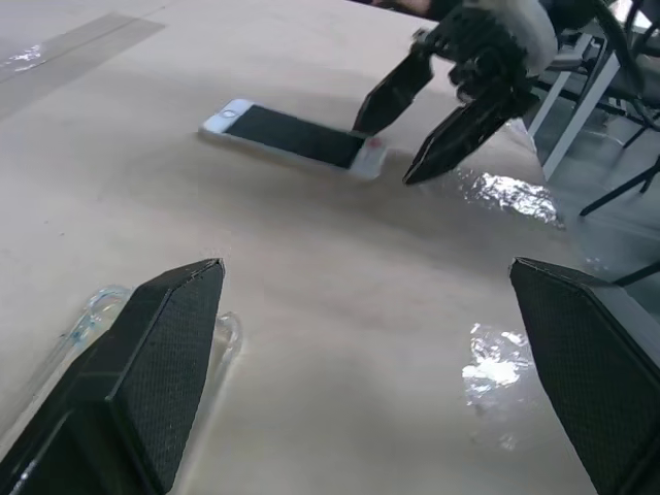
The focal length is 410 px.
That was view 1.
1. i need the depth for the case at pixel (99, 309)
Approximately 0.159 metres
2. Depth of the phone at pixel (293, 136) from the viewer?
Approximately 0.278 metres
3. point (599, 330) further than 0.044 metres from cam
Yes
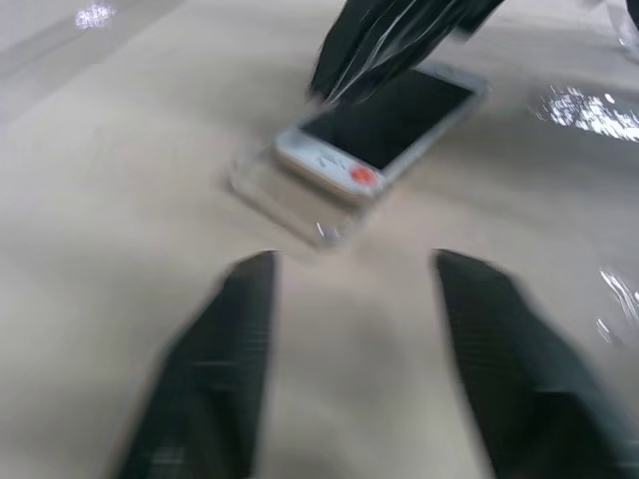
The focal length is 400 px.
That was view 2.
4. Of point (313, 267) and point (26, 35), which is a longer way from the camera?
Point (26, 35)
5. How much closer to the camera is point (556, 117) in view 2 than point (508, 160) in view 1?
0.080 metres
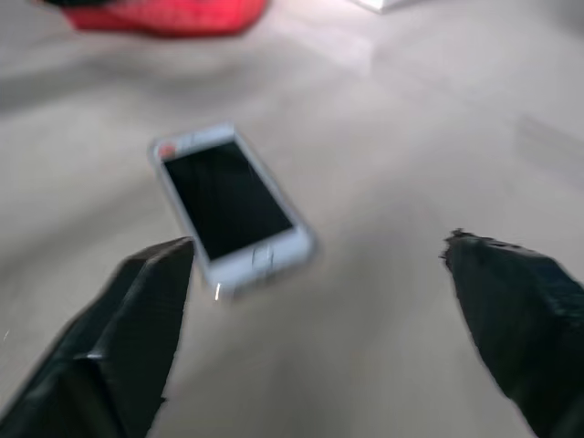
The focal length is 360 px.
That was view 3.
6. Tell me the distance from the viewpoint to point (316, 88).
Approximately 0.291 metres
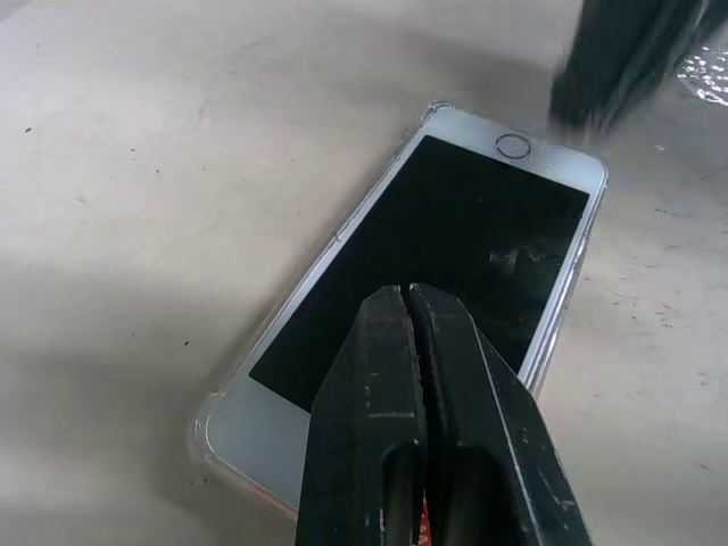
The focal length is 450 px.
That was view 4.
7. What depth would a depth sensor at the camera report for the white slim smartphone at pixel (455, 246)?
Approximately 0.125 metres
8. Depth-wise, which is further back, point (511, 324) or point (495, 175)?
Point (495, 175)
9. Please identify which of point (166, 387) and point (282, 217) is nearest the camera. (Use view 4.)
Point (166, 387)
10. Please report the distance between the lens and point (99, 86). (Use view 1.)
Approximately 0.283 metres
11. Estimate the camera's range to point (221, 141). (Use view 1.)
Approximately 0.263 metres
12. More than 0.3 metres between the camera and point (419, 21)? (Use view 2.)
No
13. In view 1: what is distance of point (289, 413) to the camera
Approximately 0.141 metres
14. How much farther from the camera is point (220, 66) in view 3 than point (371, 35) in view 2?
0.186 metres
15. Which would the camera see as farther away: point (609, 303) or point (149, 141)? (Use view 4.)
Point (149, 141)
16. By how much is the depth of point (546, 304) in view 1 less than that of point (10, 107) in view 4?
0.061 metres
